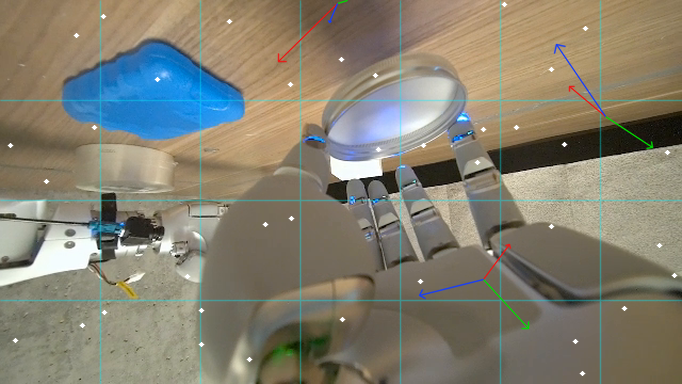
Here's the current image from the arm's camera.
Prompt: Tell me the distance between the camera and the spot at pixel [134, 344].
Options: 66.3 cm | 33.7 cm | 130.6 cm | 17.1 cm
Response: 66.3 cm

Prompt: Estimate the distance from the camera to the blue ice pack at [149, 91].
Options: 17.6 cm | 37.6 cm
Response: 17.6 cm

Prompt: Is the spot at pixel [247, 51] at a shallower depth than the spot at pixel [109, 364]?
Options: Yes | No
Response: Yes

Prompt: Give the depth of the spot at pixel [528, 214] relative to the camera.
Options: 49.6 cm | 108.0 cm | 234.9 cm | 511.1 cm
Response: 49.6 cm

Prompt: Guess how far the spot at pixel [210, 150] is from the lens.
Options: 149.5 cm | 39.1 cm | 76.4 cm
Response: 39.1 cm

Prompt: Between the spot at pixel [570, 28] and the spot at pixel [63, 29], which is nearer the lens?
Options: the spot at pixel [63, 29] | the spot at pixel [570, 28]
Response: the spot at pixel [63, 29]

